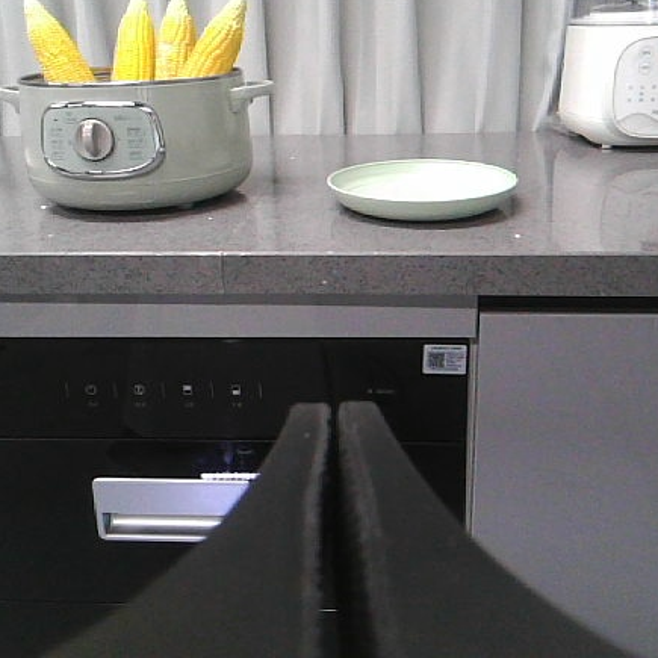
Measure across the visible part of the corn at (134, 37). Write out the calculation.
Actual size ≈ 4.4 cm
Edges: (117, 36), (155, 39)
Apparent size = √((155 - 117)² + (39 - 36)²) = 38 px
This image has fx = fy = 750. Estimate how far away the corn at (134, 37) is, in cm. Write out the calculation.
Depth = focal length × actual size / apparent size = 750 × 4.4 / 38 = 86.8 cm
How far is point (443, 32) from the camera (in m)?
1.200
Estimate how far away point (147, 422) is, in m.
0.739
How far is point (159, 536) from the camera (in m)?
0.785
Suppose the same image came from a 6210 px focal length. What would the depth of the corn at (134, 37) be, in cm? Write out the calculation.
Depth = focal length × actual size / apparent size = 6210 × 4.4 / 38 = 719.1 cm
